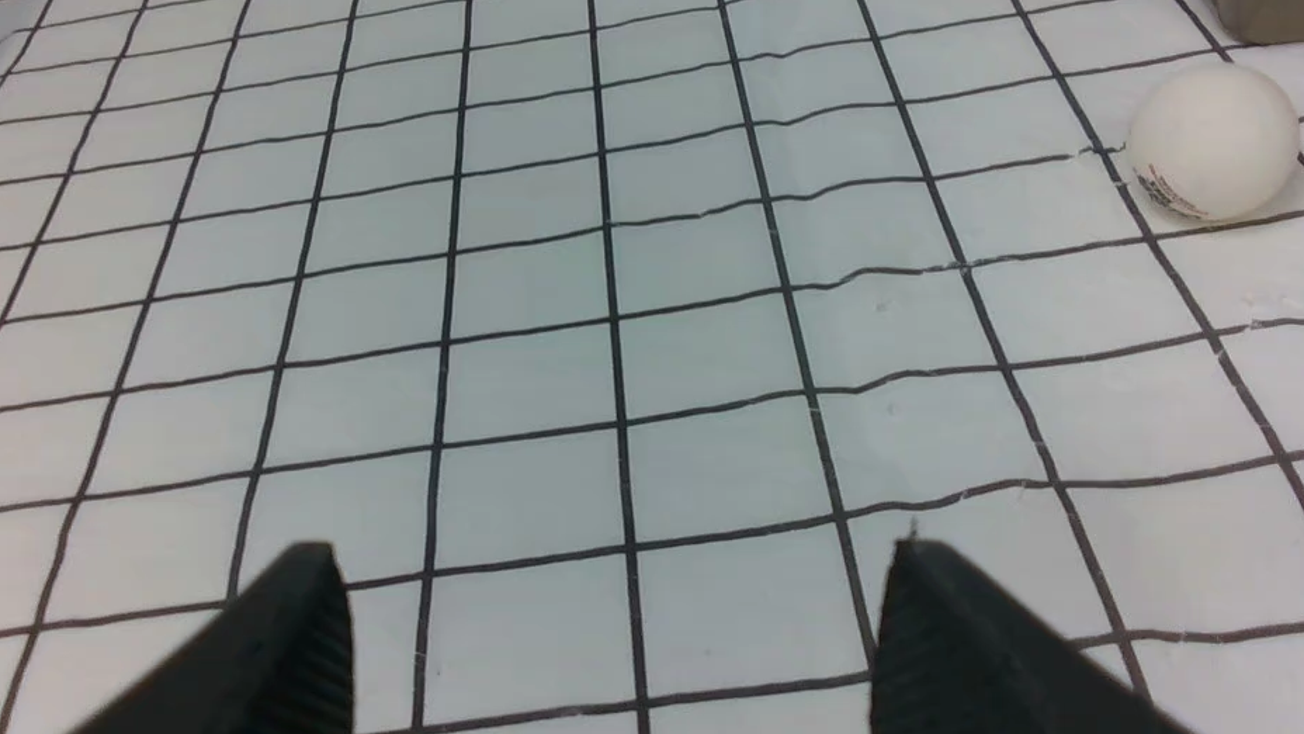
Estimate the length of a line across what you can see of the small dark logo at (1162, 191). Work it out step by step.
True size ≈ 1.8 cm
Endpoints: (1139, 170), (1191, 217)
Apparent size = sqrt((1191 - 1139)^2 + (217 - 170)^2) = 70 px
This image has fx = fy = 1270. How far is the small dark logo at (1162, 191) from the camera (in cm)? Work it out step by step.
Distance = focal length * true size / apparent size = 1270 * 1.8 / 70 = 32.7 cm
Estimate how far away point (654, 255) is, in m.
0.368
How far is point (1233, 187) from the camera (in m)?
0.328
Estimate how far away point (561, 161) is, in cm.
40.9
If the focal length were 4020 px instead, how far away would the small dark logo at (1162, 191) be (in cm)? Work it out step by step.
Distance = focal length * true size / apparent size = 4020 * 1.8 / 70 = 103.4 cm
